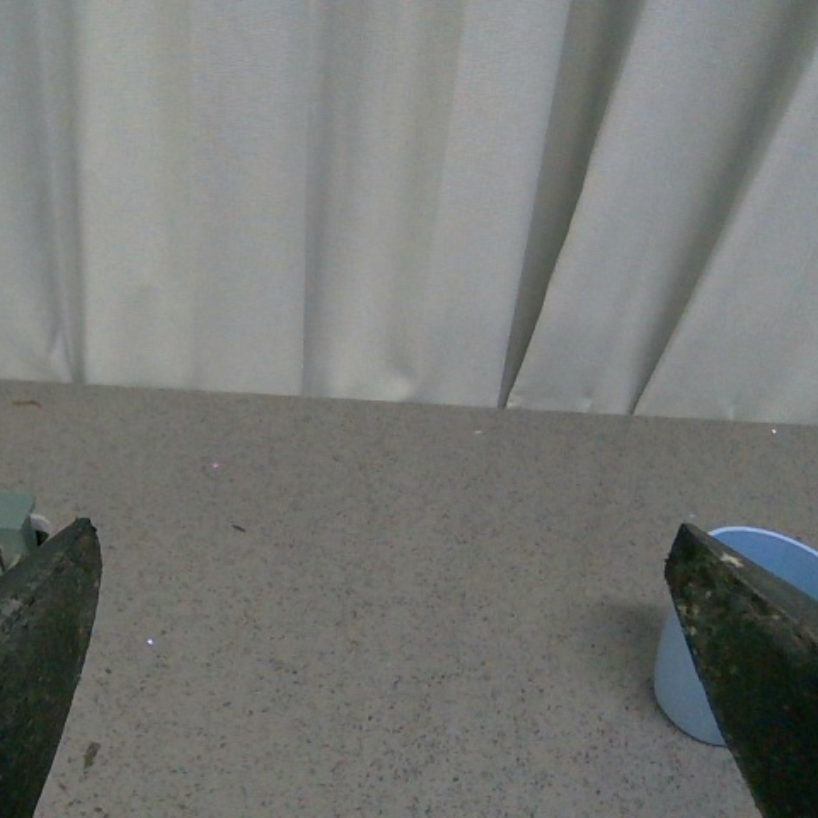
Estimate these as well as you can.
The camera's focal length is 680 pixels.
- How far are the gripper fingertips from the cup? Reply in plain English.
- The cup lies roughly 35.2cm from the fingertips.
